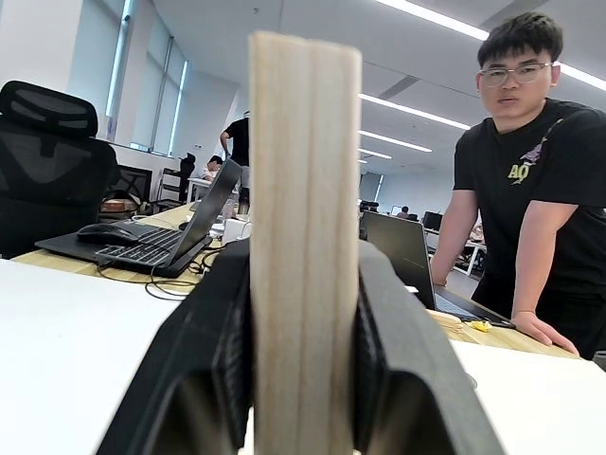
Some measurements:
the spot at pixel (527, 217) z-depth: 33.7 in
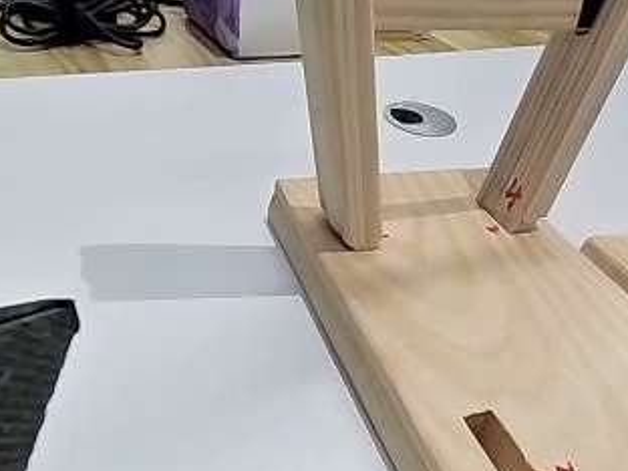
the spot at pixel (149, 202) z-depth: 13.8 in
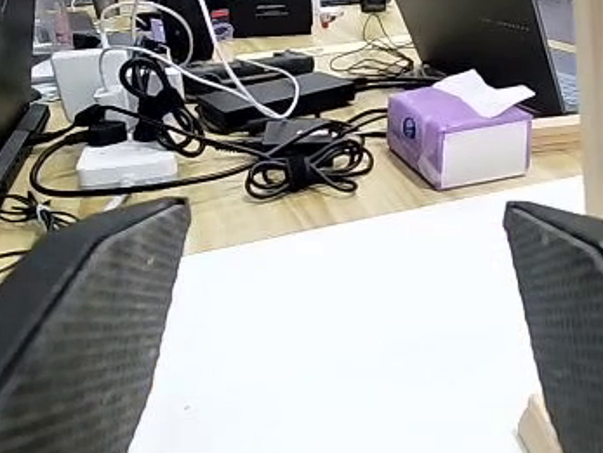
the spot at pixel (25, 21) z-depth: 23.6 in
